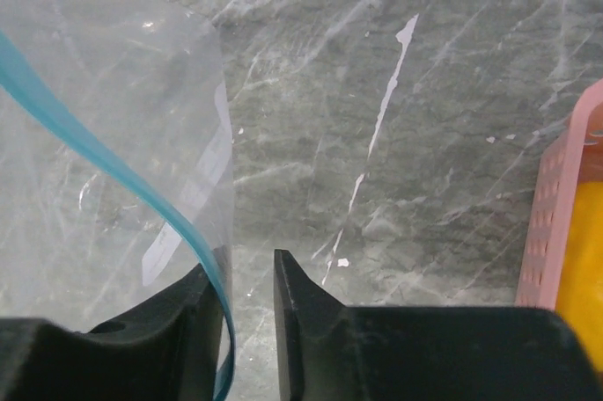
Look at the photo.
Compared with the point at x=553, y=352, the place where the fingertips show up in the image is higher.
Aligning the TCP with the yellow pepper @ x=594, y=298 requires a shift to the right.
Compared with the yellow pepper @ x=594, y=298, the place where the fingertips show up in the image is higher.
